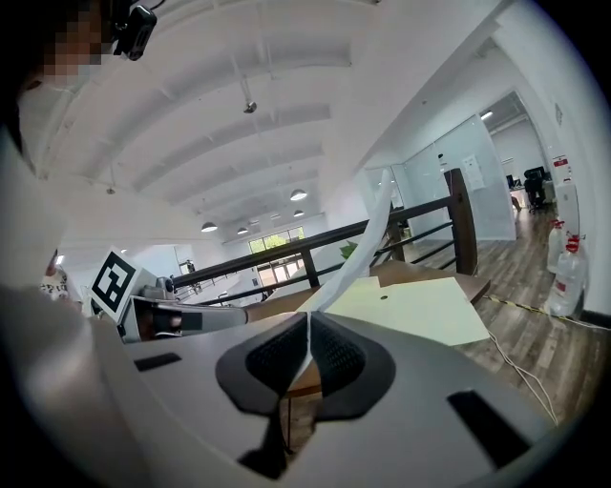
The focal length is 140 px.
> camera distance: the paper at [362, 251] less than the spot at pixel [233, 244]?
yes
> Could you tell me how far apart the spot at pixel [233, 244] and the spot at pixel [204, 312] really are, in m?
~6.00 m
> How far from the camera would you say the spot at pixel [293, 300] is, in m?
~0.71 m
